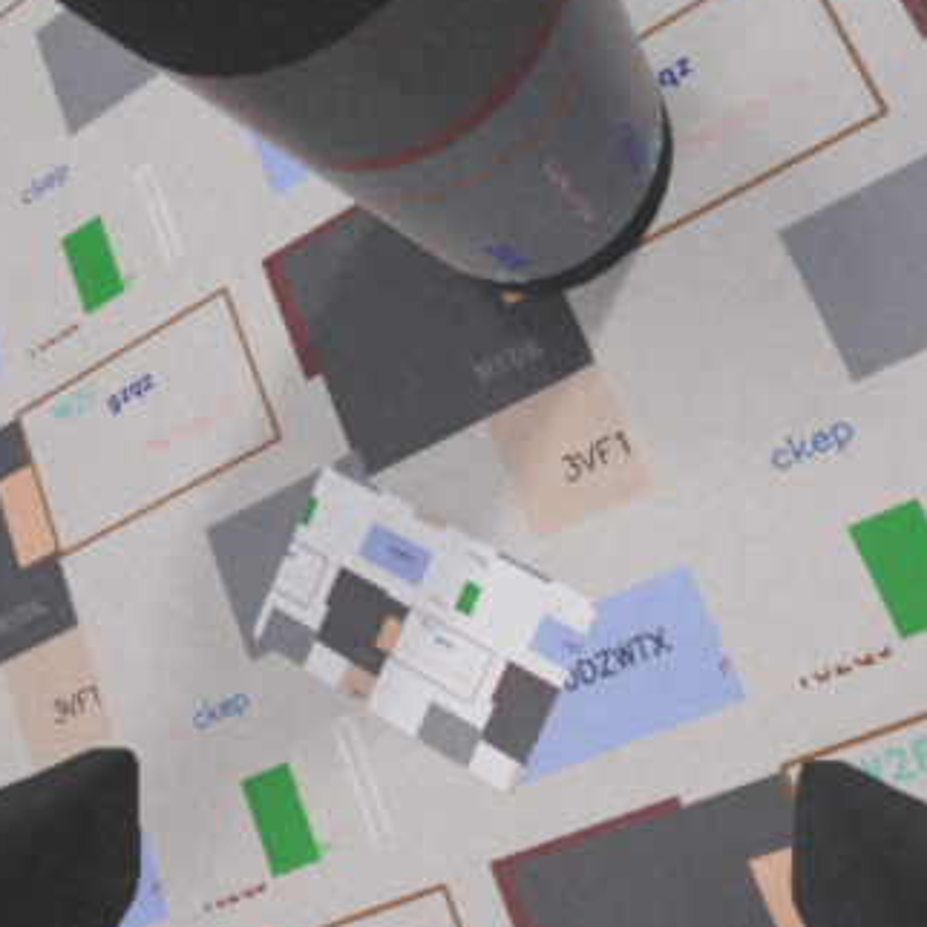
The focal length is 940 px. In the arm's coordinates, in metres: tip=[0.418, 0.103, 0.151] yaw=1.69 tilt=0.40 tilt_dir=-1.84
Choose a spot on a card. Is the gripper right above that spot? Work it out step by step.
Card: pixel (424, 626)
Spot straight below the gripper: (671, 665)
Offset right in the picture ≈ -0.065 m
Offset up in the picture ≈ 0.006 m
Picture right, in the arm's axes = (cos(yaw), sin(yaw)) = (cos(1.69), sin(1.69)) = (-0.119, 0.993)
Picture up, in the arm's axes = (-sin(yaw), cos(yaw)) = (-0.993, -0.119)
Move = offset right × picture right + offset up × picture up = -0.065 × (-0.119, 0.993) + 0.006 × (-0.993, -0.119) = (0.002, -0.065) m
Goal = tip + move = (0.418, 0.103) + (0.002, -0.065) = (0.420, 0.038) m
Length of the move = √(0.002² + (-0.065)²) = 0.065 m
Lined up (within 0.02 m)? 0.065 ≥ 0.02, so no
